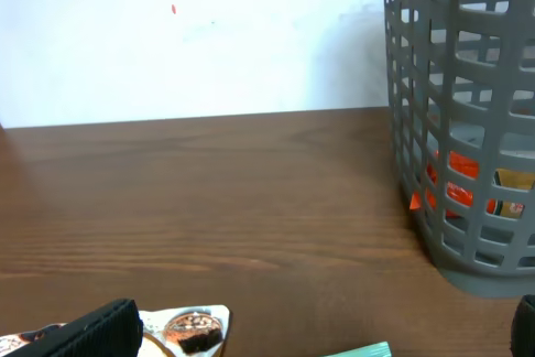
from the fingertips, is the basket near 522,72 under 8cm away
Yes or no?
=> No
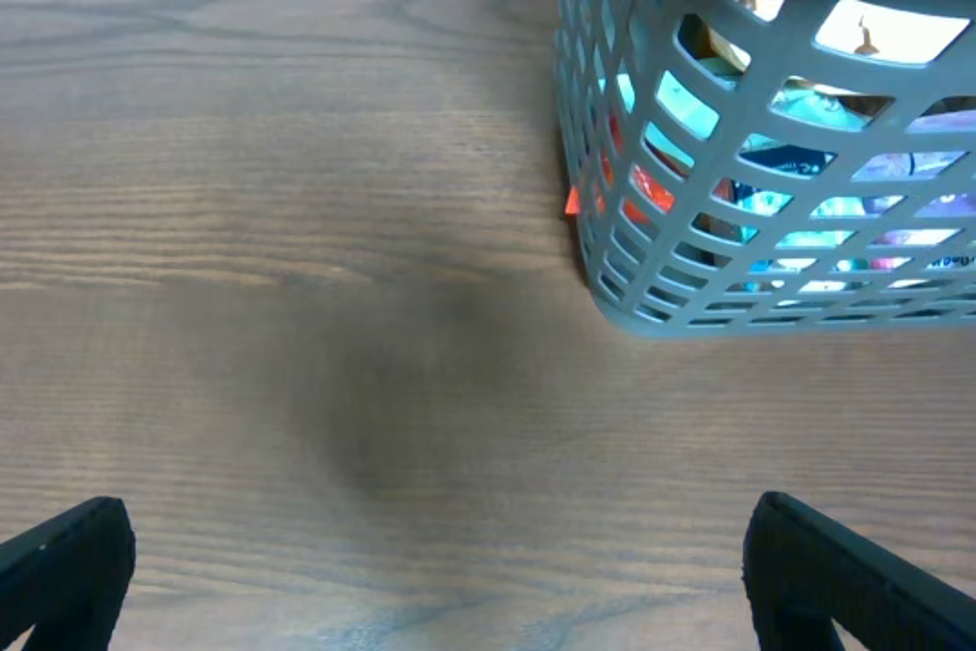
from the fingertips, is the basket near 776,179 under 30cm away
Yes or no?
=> Yes
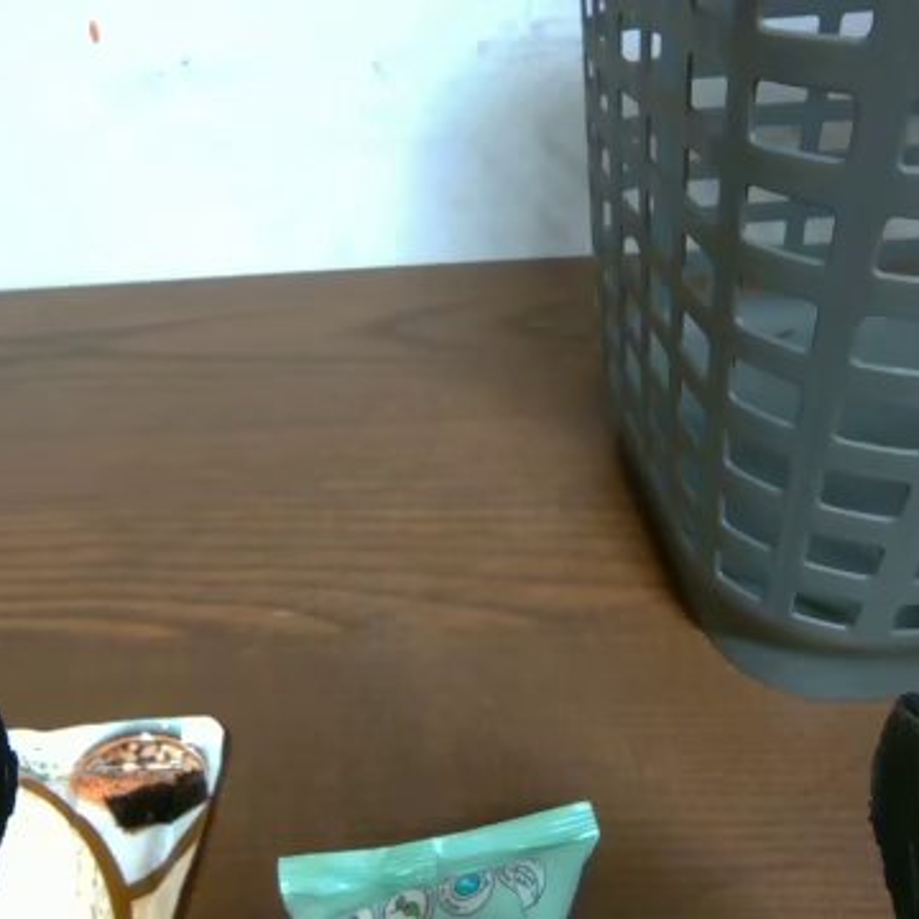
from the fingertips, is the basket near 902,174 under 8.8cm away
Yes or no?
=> No
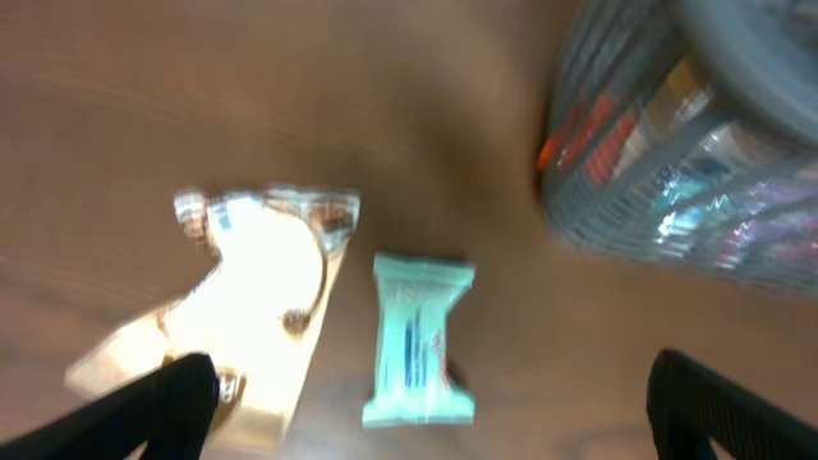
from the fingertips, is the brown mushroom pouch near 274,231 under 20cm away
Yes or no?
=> No
